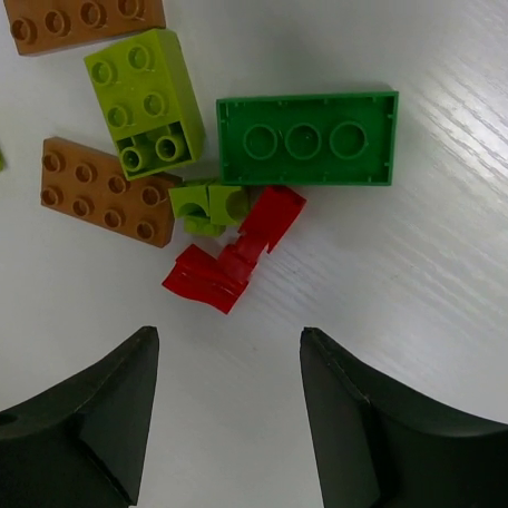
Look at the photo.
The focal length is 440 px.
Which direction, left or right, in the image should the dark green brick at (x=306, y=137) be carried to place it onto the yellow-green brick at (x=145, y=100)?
Left.

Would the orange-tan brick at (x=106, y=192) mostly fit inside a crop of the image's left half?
Yes.

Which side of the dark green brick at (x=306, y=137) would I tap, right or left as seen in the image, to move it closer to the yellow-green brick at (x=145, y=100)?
Right.

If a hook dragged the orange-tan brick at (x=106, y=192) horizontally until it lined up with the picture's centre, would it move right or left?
Right.

